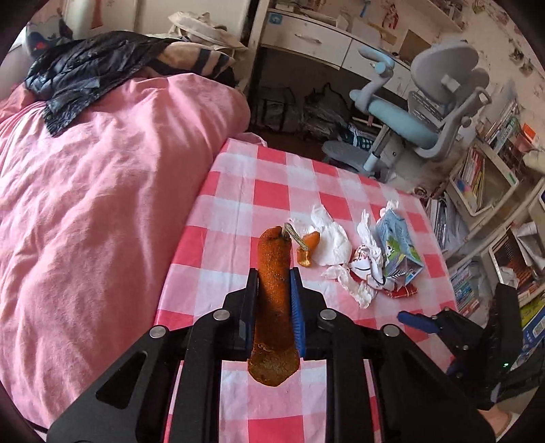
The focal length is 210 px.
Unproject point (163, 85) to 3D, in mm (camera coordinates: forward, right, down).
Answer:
(352, -241, -305)

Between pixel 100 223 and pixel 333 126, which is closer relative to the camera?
pixel 100 223

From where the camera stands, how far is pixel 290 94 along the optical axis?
1.259 m

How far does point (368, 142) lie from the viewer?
1268mm

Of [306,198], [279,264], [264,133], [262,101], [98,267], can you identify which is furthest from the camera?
[264,133]

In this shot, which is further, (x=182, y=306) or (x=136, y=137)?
(x=136, y=137)

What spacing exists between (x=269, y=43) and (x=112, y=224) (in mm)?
1009

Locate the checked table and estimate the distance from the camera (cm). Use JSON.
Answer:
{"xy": [238, 204], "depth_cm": 29.2}

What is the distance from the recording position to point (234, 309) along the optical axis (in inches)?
3.39

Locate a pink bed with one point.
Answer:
[85, 204]

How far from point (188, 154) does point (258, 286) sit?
0.863 ft

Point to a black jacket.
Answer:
[85,65]

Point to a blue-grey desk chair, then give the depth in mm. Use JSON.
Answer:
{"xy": [426, 112], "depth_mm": 520}

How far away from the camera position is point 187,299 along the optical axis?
195mm

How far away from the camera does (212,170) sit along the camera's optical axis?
320mm

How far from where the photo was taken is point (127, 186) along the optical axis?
20.5cm

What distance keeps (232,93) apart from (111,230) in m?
0.436

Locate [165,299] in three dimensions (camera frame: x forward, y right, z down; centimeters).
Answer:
(18.7, -10.9, 8.0)

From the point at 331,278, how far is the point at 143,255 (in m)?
0.229

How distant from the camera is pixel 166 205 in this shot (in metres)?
0.235

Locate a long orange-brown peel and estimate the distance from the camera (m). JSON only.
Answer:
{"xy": [274, 245], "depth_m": 0.120}

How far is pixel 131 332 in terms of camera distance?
14.7 centimetres
